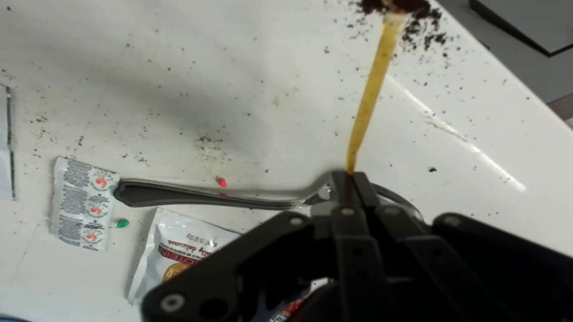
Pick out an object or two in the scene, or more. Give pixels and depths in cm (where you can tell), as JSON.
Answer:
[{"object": "metal spoon", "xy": [197, 196], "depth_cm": 23.5}, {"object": "silvery snack wrapper", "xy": [182, 250], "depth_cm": 25.4}, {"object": "slim tan stir stick", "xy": [373, 88]}, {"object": "closely printed white packet", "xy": [82, 201], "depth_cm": 23.8}]

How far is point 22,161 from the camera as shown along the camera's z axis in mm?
226

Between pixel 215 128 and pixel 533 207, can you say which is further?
pixel 533 207

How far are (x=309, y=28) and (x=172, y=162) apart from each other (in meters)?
0.11

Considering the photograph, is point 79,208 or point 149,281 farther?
point 149,281

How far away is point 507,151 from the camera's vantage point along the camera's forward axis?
216mm

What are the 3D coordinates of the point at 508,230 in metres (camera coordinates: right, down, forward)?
(0.149, 0.047, 0.250)

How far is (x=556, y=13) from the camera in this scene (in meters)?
0.31

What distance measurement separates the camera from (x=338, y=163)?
22.2 centimetres

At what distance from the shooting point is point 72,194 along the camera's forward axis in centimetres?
23.4

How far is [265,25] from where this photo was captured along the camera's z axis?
179 mm

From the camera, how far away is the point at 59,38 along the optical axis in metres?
0.18

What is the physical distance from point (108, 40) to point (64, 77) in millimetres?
35

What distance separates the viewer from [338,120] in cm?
20.6

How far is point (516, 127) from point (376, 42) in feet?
0.32

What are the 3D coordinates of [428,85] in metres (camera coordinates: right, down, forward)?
(0.075, -0.040, 0.195)

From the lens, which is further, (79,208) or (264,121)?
(79,208)

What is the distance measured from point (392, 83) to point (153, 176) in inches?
6.01
